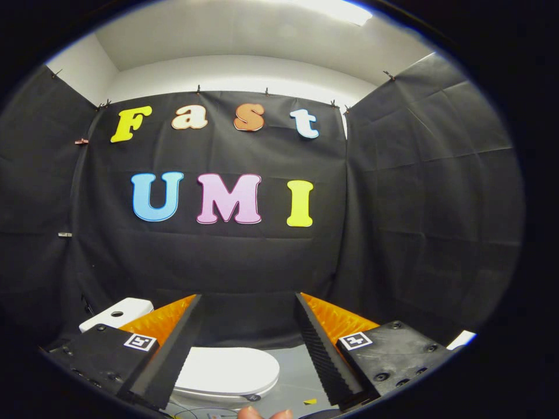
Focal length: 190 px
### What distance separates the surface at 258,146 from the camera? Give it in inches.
From where the picture was taken, the surface at 258,146 is about 42.3 inches away.

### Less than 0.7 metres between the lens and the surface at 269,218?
nope

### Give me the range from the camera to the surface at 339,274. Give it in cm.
The z-distance from the camera to the surface at 339,274 is 110.9 centimetres.

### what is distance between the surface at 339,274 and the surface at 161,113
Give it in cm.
distance from the surface at 339,274 to the surface at 161,113 is roughly 172.5 centimetres

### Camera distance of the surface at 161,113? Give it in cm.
Relative to the camera, the surface at 161,113 sits at a depth of 91.8 centimetres.

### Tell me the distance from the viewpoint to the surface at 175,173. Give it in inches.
The z-distance from the camera to the surface at 175,173 is 36.7 inches.

